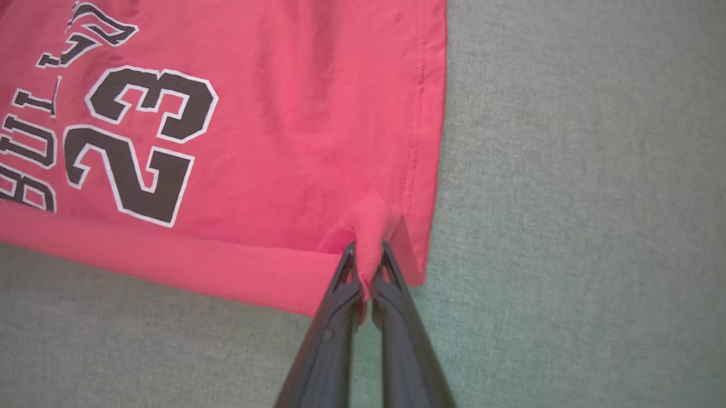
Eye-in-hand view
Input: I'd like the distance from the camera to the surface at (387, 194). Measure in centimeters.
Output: 15.4
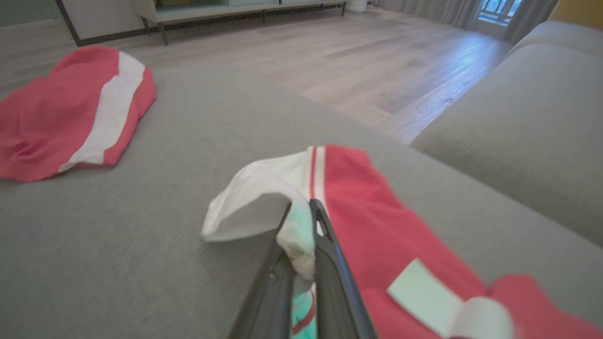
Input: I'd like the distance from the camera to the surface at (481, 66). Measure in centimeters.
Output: 168.2
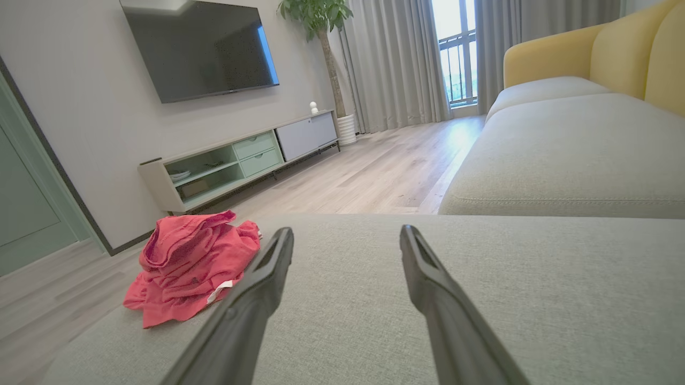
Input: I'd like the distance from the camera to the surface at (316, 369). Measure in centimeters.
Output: 22.4
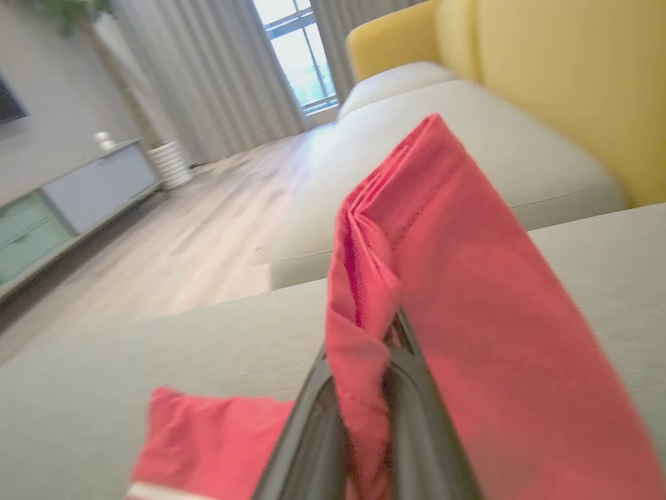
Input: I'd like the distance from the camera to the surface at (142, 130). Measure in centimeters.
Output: 314.5
